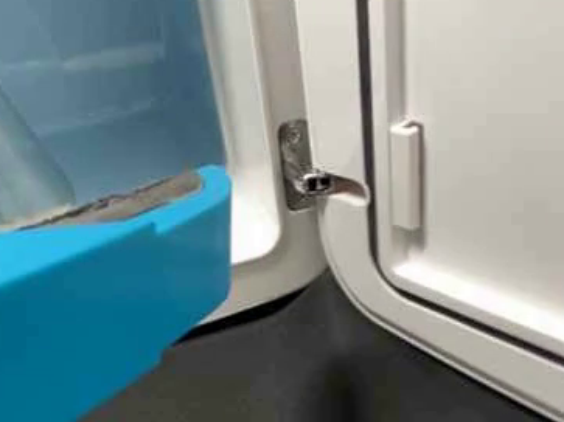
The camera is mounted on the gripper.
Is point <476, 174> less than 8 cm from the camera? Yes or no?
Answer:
no
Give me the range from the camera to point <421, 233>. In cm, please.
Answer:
approx. 22 cm
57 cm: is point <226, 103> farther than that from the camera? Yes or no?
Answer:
no
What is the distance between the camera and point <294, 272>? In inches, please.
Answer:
approx. 11 in
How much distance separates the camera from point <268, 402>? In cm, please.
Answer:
approx. 23 cm
